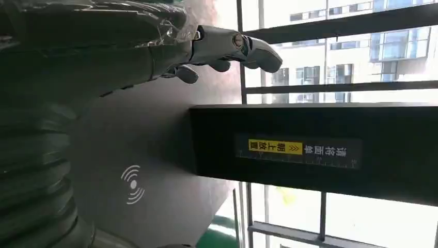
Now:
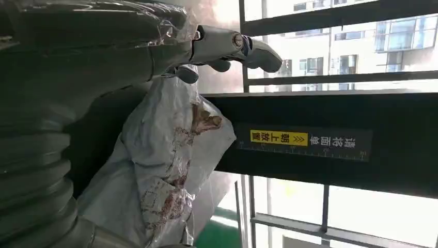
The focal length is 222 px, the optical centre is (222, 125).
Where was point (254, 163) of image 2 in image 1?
[252, 171]
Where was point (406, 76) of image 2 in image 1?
[401, 85]
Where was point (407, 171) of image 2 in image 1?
[396, 179]
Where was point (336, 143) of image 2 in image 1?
[328, 152]
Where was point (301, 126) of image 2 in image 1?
[297, 135]
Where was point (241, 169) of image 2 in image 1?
[238, 175]
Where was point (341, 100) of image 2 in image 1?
[335, 112]
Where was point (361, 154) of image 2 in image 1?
[352, 162]
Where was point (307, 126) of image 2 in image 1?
[303, 135]
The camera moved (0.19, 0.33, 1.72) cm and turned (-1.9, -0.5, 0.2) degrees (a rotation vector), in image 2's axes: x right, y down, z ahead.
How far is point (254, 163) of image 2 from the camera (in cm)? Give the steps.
In image 1: (252, 171)
Lens distortion: small
With the camera's turn undone = (252, 171) rotated by (1.9, 0.5, -0.2) degrees = (254, 163)
Shift in x = 254 - 254 = 0 px, too small to triangulate
Estimated depth ~ 38.1 cm
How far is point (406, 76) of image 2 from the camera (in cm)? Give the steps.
In image 1: (401, 85)
Lens distortion: small
With the camera's turn undone = (401, 85) rotated by (1.9, 0.5, -0.2) degrees = (405, 76)
Shift in x = 405 - 406 = -1 px, too small to triangulate
Estimated depth ~ 203.9 cm
